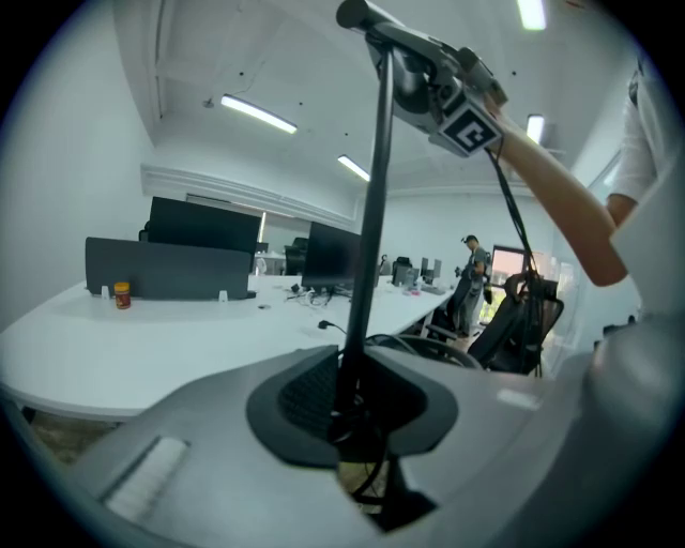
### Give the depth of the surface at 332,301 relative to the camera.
The surface at 332,301 sits about 104.0 centimetres away.

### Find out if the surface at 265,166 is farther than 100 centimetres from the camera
Yes.

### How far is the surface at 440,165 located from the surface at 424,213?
Looks like 121.8 centimetres.

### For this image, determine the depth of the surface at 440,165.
Somewhere near 298.8 centimetres.

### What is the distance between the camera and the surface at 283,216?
Roughly 410.9 centimetres from the viewpoint.

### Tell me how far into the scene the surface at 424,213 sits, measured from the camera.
Approximately 365.3 centimetres.

